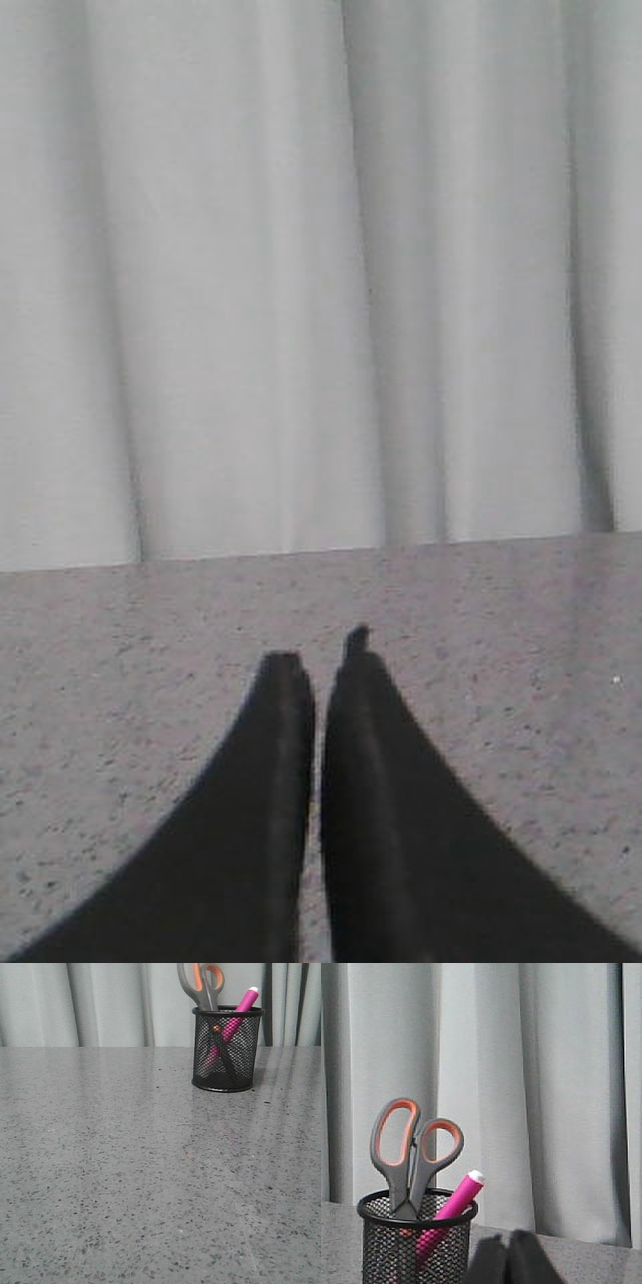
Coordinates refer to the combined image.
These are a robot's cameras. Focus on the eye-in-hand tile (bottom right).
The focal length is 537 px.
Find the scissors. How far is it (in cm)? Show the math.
Location: (414, 1152)
Edge pixels: (371, 1141), (434, 1175)
Apparent size = √((434 − 371)² + (1175 − 1141)²) = 72 px
Physical size ≈ 5.9 cm
Distance = focal length × physical size ÷ apparent size = 537 × 5.9 ÷ 72 = 44.0 cm
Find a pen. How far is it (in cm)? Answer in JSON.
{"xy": [453, 1207], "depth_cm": 41.5}
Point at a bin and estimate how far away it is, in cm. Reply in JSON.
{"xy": [397, 1278], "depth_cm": 38.1}
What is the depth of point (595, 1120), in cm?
64.2
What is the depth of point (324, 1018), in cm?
71.7
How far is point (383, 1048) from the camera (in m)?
0.674
